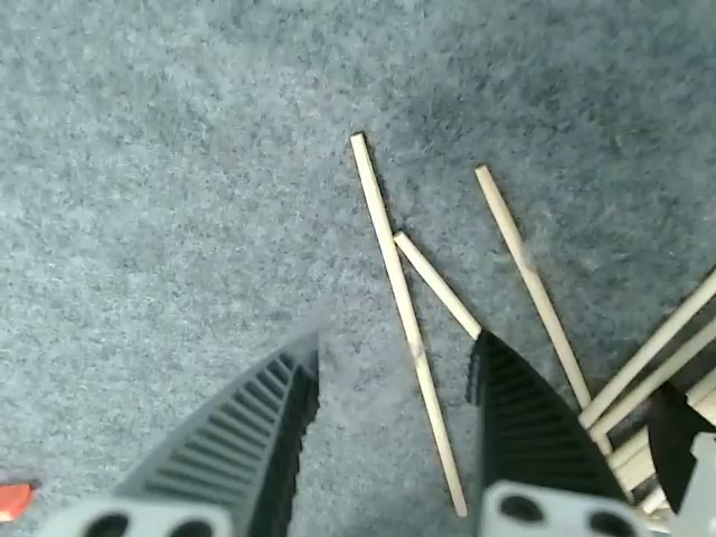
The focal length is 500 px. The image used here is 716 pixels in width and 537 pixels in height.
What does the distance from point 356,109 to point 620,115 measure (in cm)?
9.2

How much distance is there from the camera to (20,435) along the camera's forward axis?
0.751 feet

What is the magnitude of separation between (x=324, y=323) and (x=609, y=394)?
0.415 feet

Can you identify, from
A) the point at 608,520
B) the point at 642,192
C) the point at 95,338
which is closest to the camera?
the point at 608,520

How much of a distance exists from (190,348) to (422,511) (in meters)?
0.141

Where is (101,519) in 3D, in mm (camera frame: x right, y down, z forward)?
(-36, 35, 71)

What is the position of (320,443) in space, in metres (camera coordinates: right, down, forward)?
(-0.017, 0.080, 0.233)

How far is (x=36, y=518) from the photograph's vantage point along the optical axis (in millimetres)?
251

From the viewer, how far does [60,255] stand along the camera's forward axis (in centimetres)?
19.3

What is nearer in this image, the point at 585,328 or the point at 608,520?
the point at 608,520

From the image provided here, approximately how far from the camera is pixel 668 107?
17.5cm

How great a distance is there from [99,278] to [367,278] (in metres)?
0.104

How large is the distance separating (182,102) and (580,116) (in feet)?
0.447

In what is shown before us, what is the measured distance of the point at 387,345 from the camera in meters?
0.212

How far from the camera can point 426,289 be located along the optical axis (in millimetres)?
202

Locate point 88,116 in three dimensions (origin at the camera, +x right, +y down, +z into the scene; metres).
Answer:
(-0.091, -0.052, 0.173)

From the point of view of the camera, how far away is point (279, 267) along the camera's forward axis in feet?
0.645

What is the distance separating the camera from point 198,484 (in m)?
0.082

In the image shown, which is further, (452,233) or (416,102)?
(452,233)

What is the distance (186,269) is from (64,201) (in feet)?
0.159

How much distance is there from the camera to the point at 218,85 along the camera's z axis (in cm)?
16.9

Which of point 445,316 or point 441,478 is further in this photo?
point 441,478

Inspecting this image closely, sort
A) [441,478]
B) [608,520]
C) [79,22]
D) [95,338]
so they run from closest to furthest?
[608,520]
[79,22]
[95,338]
[441,478]
